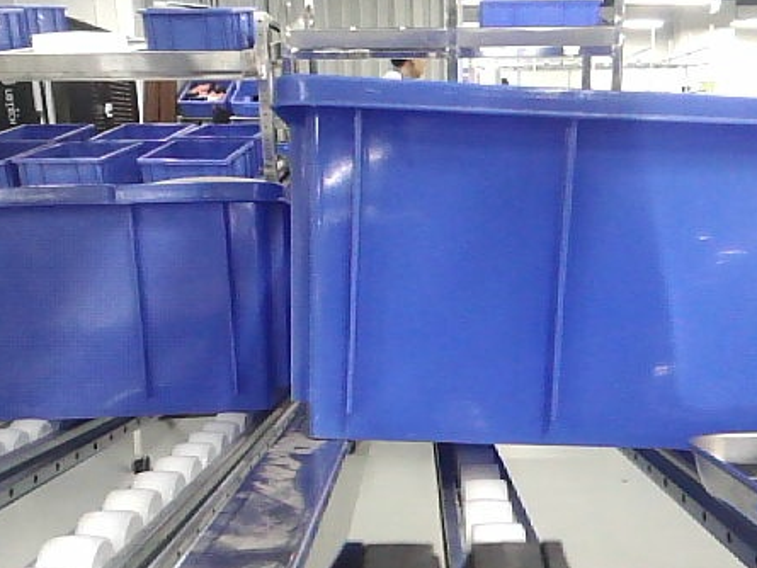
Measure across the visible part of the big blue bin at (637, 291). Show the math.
True size: about 17.3 cm
Edges: (634, 444), (643, 93)
Size in pixels = sqrt((643 - 634)^2 + (444 - 93)^2) = 351 px
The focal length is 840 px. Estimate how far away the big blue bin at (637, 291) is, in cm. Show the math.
Depth = focal length * true size / size in pixels = 840 * 17.3 / 351 = 41.4 cm
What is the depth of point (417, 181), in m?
0.40
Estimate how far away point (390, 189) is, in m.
0.40
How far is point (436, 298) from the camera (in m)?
0.41
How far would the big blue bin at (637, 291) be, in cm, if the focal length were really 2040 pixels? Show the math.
Depth = focal length * true size / size in pixels = 2040 * 17.3 / 351 = 100.5 cm
